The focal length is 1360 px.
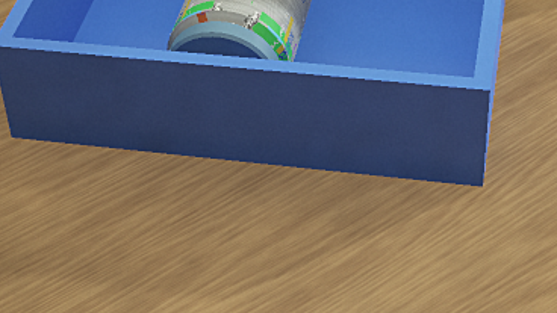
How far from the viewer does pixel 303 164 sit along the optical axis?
2.748 ft

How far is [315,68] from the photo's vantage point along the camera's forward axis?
0.792m

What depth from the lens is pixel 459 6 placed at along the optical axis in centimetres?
95.2

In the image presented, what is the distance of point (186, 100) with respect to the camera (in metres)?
0.821

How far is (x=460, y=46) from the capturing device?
91.9cm

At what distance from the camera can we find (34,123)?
2.820 ft

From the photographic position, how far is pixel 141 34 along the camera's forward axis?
944 mm

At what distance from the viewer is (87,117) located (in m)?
0.847
